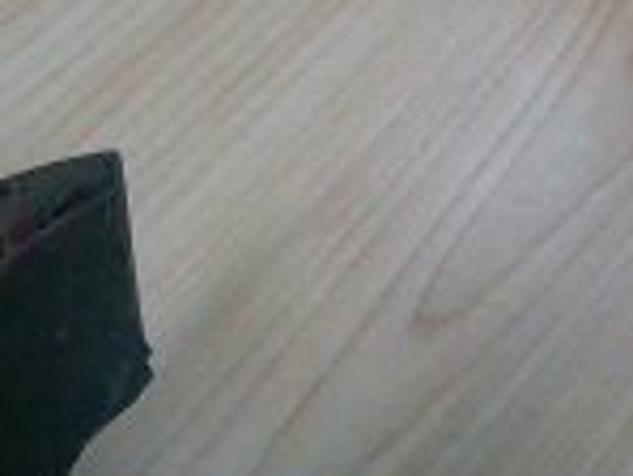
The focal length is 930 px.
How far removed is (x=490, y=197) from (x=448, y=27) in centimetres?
3.8

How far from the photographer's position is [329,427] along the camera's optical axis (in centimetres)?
13.4

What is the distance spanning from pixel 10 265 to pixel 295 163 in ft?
0.28

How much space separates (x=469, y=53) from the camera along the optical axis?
0.16 m

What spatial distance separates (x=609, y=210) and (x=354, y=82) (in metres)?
0.05

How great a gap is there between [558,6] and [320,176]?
2.10 inches

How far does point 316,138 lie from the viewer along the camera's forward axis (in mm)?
159

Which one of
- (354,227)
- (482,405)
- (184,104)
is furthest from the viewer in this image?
(184,104)

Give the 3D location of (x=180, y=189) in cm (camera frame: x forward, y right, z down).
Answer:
(16.1, -2.2, -0.8)

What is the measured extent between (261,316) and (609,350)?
2.06 inches

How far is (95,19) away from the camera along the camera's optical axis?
0.19 metres

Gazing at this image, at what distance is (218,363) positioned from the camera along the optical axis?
0.14 metres

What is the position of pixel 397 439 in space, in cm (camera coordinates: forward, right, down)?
(13.0, 1.2, 2.8)

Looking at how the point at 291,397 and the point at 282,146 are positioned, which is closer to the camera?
the point at 291,397

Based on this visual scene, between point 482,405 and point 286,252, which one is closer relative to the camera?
point 482,405

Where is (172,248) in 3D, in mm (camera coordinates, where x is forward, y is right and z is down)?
(156, -22, 1)

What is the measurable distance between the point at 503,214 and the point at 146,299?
0.06m

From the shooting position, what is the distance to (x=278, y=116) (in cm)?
16.4

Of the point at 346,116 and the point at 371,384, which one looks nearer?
the point at 371,384

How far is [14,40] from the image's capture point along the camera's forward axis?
190 millimetres

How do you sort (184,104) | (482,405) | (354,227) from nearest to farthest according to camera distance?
(482,405) → (354,227) → (184,104)

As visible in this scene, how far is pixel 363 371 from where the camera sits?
0.14m

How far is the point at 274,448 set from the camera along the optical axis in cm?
13.4
